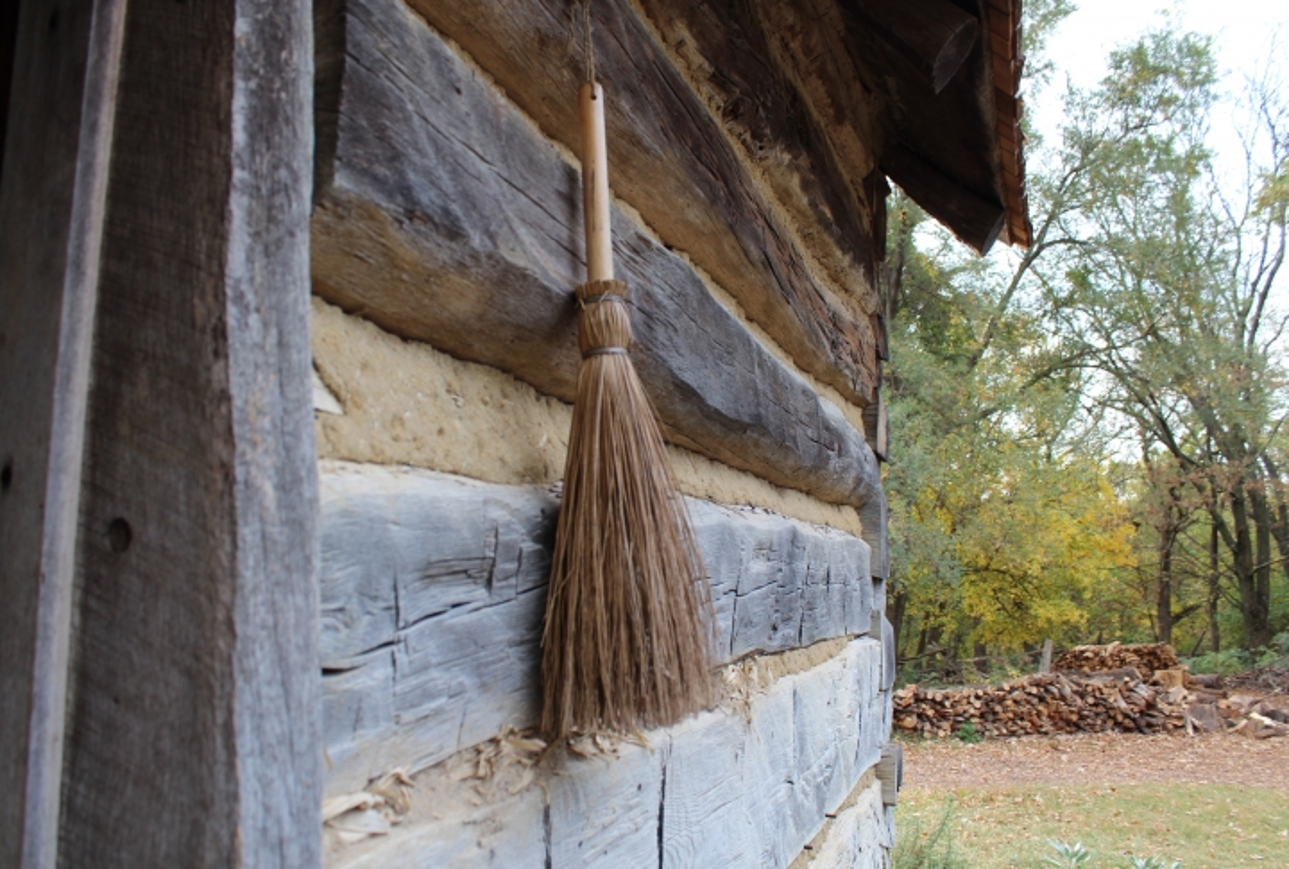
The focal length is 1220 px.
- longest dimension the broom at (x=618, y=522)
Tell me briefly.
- Best guess, 2.8ft.
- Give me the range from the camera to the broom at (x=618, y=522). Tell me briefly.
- The broom at (x=618, y=522) sits about 5.2ft away.
